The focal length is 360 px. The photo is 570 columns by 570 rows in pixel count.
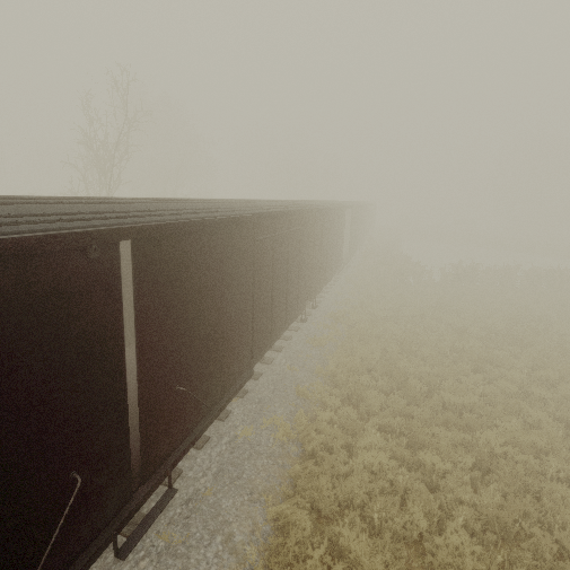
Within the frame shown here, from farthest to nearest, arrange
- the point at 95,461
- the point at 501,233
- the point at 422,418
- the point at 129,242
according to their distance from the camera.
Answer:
the point at 501,233 > the point at 422,418 > the point at 129,242 > the point at 95,461

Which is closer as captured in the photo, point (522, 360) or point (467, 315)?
point (522, 360)

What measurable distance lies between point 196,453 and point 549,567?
6186mm

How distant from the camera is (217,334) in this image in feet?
21.8

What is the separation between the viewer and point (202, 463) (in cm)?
726

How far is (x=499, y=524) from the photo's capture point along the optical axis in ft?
22.1

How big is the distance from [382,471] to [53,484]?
6.32m

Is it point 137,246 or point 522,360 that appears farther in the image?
point 522,360

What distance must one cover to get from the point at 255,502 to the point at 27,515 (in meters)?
4.18

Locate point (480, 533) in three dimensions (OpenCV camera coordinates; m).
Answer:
(3.37, 4.27, 6.54)

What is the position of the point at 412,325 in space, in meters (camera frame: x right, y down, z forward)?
(5.62, 1.74, 16.14)

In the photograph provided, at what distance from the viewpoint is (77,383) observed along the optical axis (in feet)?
12.2

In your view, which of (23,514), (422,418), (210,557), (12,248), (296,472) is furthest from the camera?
(422,418)

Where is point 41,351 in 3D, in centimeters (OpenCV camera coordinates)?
(-220, 59, 327)

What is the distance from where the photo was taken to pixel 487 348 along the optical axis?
48.7 feet

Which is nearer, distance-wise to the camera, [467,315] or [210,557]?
[210,557]

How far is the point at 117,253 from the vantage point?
4.02 meters

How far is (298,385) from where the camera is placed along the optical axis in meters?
10.1

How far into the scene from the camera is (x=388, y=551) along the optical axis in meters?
6.08

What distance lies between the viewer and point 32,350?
3.18 metres
